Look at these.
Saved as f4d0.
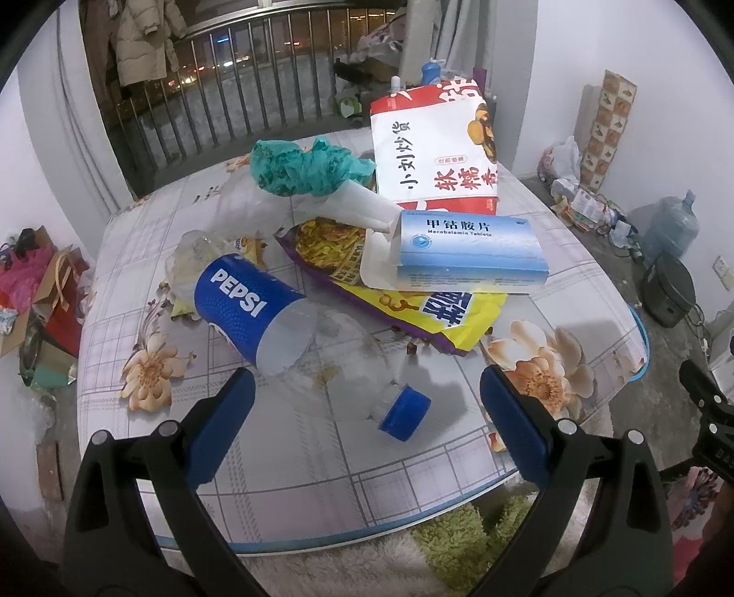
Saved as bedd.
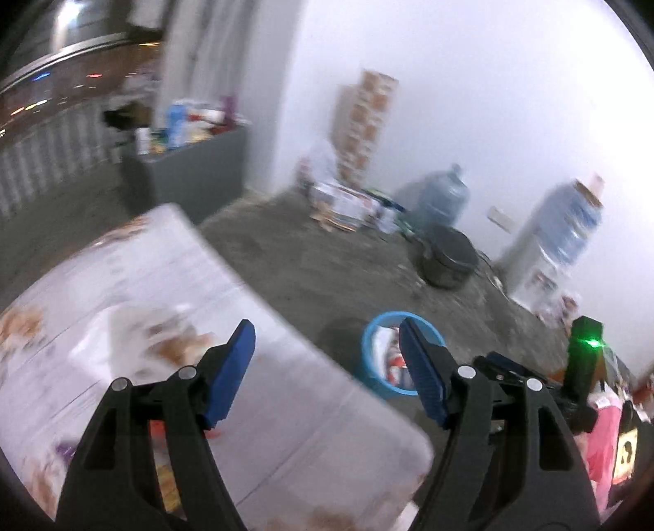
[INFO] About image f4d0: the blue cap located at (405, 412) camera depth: 14.3 centimetres
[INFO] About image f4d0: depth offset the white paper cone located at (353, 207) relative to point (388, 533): 13.1 centimetres
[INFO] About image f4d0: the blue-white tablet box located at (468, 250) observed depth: 22.5 centimetres
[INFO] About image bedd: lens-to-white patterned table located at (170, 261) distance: 33.4 centimetres
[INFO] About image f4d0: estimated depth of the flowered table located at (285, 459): 16.2 centimetres
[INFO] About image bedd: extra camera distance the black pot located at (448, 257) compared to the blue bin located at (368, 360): 44.2 centimetres
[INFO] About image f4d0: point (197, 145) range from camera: 177.4 centimetres
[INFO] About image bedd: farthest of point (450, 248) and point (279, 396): point (450, 248)
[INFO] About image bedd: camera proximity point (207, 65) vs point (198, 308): point (198, 308)
